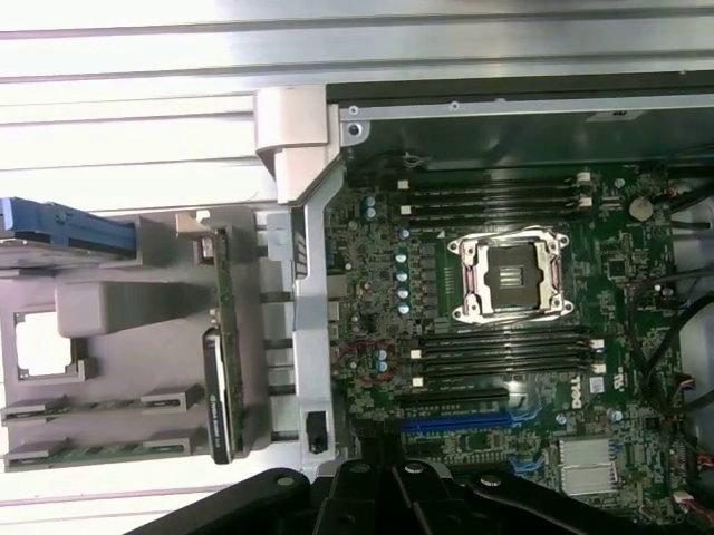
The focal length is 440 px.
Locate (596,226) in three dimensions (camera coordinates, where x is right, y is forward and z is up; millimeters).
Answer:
(202, 367, 39)

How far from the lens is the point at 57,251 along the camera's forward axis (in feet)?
0.859

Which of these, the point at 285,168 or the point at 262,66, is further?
the point at 262,66

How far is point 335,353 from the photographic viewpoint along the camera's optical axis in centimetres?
34.6

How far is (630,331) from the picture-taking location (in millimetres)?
357

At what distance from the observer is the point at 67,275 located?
1.202 feet

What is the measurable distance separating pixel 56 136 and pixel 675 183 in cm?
54.0

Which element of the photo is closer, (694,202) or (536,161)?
(536,161)

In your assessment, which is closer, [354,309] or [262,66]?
[354,309]

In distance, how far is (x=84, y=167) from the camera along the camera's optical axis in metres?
0.379

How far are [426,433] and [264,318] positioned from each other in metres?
0.166

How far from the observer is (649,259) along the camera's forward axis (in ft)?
1.206

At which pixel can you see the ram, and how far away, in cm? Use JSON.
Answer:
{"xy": [502, 348], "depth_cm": 36.1}

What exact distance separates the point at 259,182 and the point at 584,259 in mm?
283

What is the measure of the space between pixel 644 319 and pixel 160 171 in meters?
0.432

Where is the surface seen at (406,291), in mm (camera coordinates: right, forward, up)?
(40, 353, -15)

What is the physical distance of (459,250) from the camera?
1.188ft

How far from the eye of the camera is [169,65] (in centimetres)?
38.3
